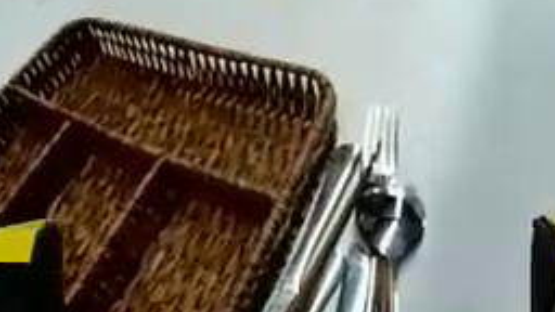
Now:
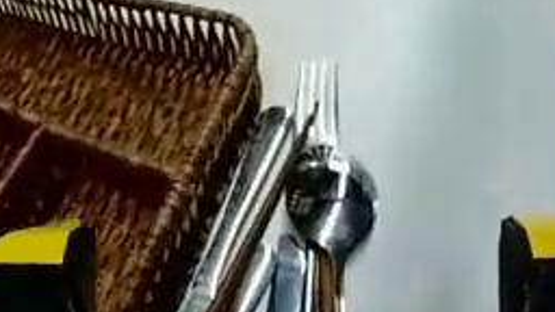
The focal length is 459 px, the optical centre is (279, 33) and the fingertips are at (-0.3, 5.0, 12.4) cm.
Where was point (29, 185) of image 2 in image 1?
[148, 204]
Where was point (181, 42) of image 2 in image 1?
[270, 89]
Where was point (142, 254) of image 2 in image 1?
[247, 256]
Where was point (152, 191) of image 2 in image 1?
[255, 209]
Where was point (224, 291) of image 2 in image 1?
[305, 287]
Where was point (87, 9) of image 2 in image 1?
[188, 58]
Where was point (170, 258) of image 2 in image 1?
[269, 260]
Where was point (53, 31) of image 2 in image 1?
[153, 73]
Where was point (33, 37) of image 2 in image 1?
[135, 78]
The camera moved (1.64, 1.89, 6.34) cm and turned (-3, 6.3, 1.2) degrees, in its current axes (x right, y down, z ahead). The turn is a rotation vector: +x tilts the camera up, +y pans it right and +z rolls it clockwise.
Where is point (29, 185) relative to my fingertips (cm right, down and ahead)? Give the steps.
Same point in image 1: (148, 204)
Lens distortion: too large to triangulate
Depth by eye ≈ 19.4 cm
Right of the camera ≈ -12.5 cm
Down from the camera ≈ 7.5 cm
Offset = (right, down, depth) - fingertips = (-12.5, 7.5, 19.4) - (-0.3, 5.0, 12.4) = (-12.2, 2.5, 7.0) cm
Between the fingers? no
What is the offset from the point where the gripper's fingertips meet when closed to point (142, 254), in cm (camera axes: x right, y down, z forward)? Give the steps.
Same point in image 1: (247, 256)
Lens distortion: too large to triangulate
Depth by eye ≈ 15.1 cm
Right of the camera ≈ -5.1 cm
Down from the camera ≈ 8.2 cm
Offset = (right, down, depth) - fingertips = (-5.1, 8.2, 15.1) - (-0.3, 5.0, 12.4) = (-4.8, 3.2, 2.7) cm
Between the fingers? no
